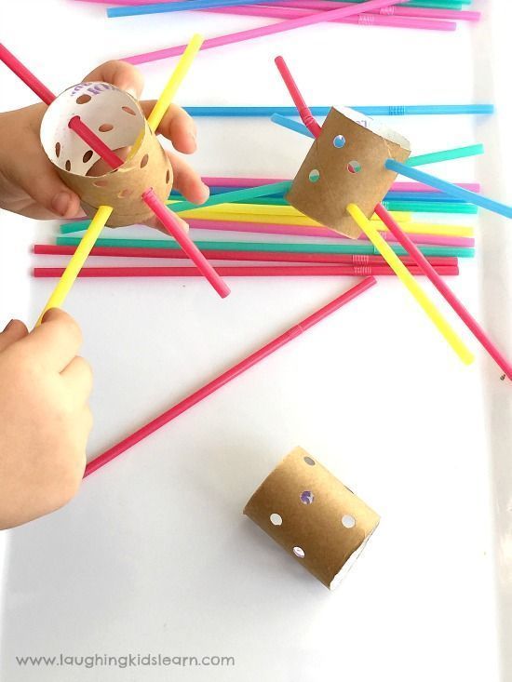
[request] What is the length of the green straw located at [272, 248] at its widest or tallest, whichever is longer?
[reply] 207 millimetres
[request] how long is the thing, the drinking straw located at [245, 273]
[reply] 209 millimetres
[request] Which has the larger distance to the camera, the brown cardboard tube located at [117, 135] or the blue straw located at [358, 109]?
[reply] the blue straw
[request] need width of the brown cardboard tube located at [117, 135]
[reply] 40 millimetres
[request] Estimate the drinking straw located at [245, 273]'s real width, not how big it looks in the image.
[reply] 5 millimetres
